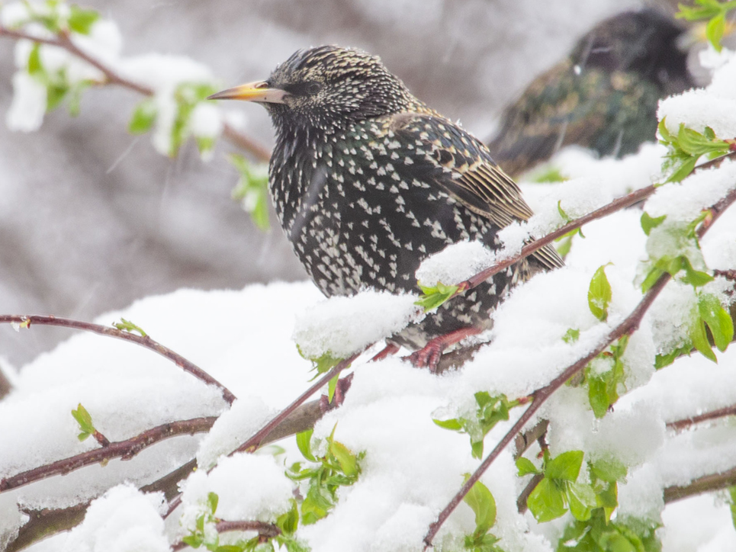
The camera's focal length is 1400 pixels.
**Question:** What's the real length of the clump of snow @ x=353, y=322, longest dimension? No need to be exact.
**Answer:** It's 58 mm long.

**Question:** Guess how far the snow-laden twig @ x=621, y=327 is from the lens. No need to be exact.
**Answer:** Close to 581 mm.

